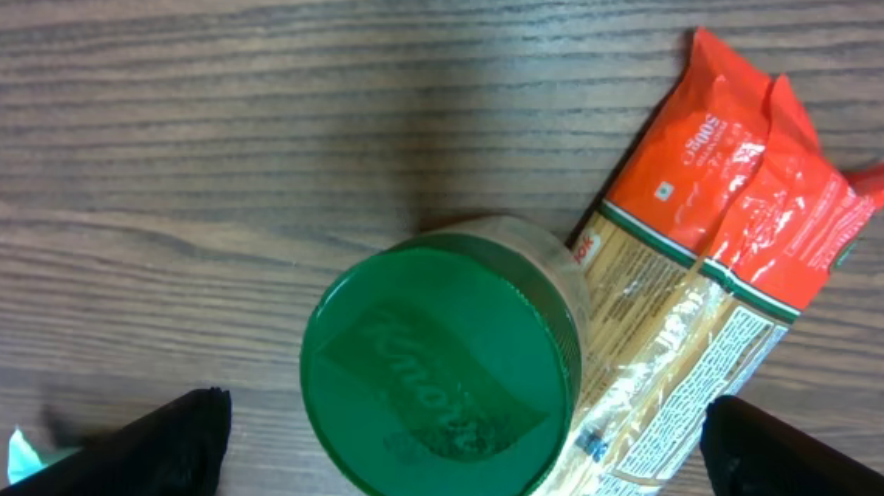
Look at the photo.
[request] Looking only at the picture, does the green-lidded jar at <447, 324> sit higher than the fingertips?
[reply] Yes.
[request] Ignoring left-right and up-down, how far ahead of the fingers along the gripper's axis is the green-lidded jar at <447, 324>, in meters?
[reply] 0.021 m.
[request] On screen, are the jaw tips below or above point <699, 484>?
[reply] Above.
